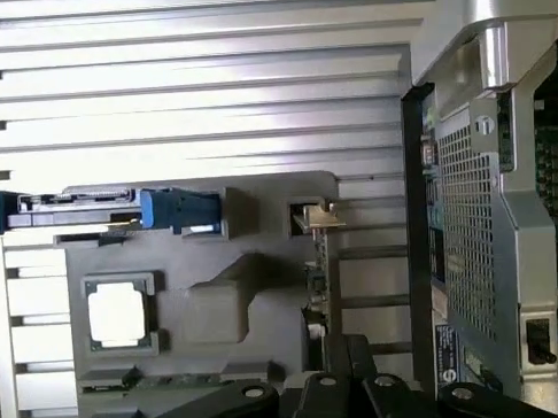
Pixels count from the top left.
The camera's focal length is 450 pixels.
> Depth ordering question: pixel (494, 142) in front of pixel (316, 25) relative to the camera? Return a boolean.
True
> Measure pixel (24, 226) to pixel (316, 25), straight line. In cm, please.
25.3 cm
> how far is pixel (223, 286) from pixel (269, 178) in real life
In cm, please.
15.0 cm
> Guess how far pixel (85, 137) is from the lens. In cm, please.
37.4 cm
> Can you see whether pixel (223, 286) or pixel (522, 247) is farther from the camera?
Pixel (223, 286)
